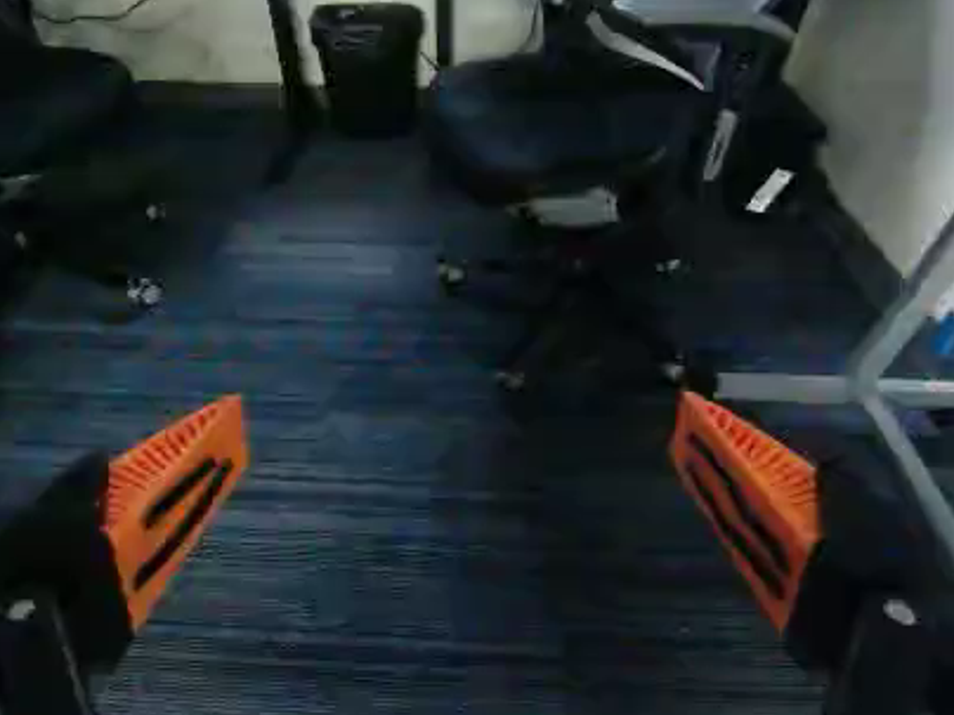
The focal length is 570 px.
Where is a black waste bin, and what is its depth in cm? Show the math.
Location: (364, 41)
Opposite edges: (367, 3), (367, 135)
Span in pixels = 135 − 3 = 132 px
True span ≈ 44.2 cm
Distance = focal length × true span / span in pixels = 570 × 44.2 / 132 = 190.9 cm
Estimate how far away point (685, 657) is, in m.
0.848
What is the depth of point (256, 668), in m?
0.839
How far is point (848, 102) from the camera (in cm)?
160.9
